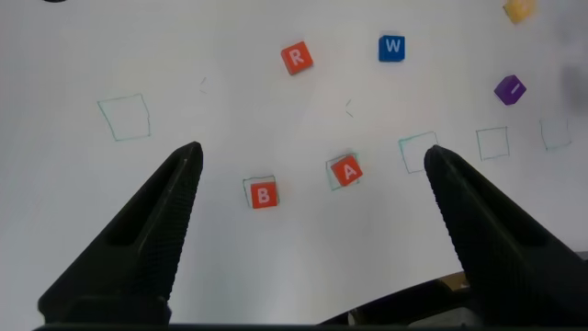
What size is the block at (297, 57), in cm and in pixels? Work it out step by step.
Physical size ≈ 3.3 cm
Endpoints: (284, 63), (309, 52)
Size in pixels = √((309 - 284)² + (63 - 52)²) = 27 px
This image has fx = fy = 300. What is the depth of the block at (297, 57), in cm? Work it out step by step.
Distance = focal length · physical size / size in pixels = 300 · 3.3 / 27 = 36.7 cm
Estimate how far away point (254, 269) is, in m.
0.38
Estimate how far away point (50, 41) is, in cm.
33.3
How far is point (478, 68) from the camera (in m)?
0.42
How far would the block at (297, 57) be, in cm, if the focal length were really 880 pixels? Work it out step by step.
Distance = focal length · physical size / size in pixels = 880 · 3.3 / 27 = 107.6 cm
